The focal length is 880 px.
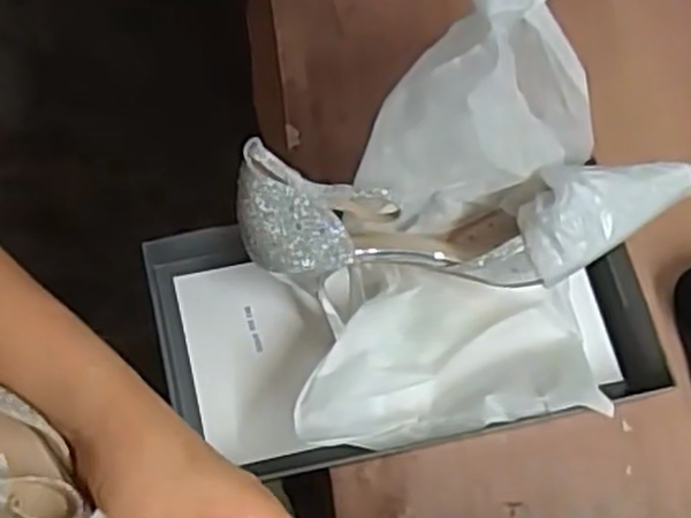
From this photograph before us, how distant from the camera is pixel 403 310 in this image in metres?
0.558

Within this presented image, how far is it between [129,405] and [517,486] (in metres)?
0.285

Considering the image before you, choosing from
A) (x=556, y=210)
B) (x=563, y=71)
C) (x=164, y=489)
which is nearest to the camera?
(x=164, y=489)

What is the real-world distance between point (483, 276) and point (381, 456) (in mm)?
128

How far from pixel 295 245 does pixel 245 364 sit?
99 mm

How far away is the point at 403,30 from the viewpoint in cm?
68.8

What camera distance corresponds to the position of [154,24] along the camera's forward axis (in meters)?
1.422

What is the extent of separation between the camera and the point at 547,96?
582 millimetres

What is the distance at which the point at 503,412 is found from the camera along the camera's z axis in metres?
0.528

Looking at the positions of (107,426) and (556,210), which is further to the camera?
(556,210)

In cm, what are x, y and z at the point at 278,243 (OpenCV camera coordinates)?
(-4.0, -0.9, 51.0)

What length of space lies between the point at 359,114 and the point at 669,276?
0.239 metres

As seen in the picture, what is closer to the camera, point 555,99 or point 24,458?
point 24,458

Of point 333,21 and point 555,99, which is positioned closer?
point 555,99

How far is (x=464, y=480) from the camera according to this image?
0.551 m

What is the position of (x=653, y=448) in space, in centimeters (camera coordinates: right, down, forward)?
(19.5, 12.1, 56.9)

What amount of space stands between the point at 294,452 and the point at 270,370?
57mm

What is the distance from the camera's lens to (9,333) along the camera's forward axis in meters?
0.377

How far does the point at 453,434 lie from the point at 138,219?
0.838 metres

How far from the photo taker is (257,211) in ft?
1.680

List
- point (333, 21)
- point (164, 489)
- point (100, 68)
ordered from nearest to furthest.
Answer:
point (164, 489) < point (333, 21) < point (100, 68)

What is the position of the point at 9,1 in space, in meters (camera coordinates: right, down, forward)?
(-0.546, -0.418, 1.412)

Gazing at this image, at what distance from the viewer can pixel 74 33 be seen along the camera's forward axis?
4.673 ft
